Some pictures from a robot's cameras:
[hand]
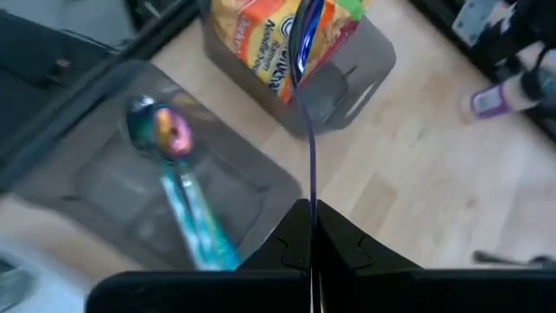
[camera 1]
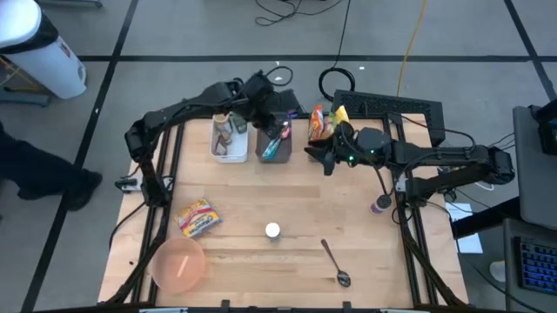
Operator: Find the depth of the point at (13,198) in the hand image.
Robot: 25.2 centimetres
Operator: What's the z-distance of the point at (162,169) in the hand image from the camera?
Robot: 27.8 centimetres
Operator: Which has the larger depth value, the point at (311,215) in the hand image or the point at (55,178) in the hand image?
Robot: the point at (55,178) in the hand image
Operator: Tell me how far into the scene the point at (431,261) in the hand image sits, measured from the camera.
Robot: 38.4 centimetres
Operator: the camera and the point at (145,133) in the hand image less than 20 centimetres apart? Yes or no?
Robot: no
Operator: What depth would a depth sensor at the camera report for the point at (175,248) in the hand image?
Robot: 28.6 centimetres
